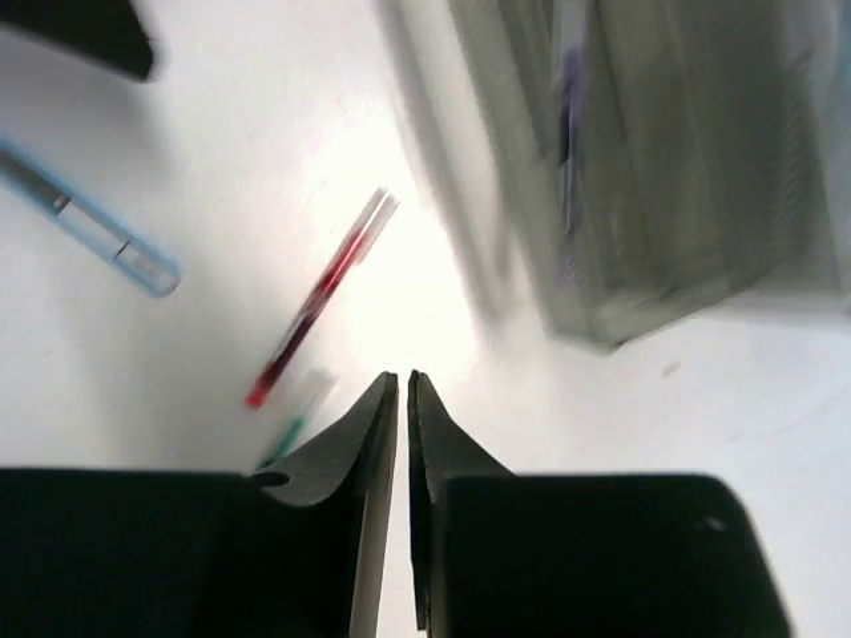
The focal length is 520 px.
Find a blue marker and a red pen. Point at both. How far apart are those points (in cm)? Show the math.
Blue marker: pixel (67, 206), depth ≈ 26.2 cm
Red pen: pixel (382, 205), depth ≈ 29.8 cm
Gap across the image ≈ 15.8 cm
Depth gap = 29.8 − 26.2 = 3.6 cm
Straight-line distance = √(gap across the image² + depth gap²) = √(15.8² + 3.6²) = 16.2 cm
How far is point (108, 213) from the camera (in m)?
0.267
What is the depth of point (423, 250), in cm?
30.5
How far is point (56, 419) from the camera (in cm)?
27.0
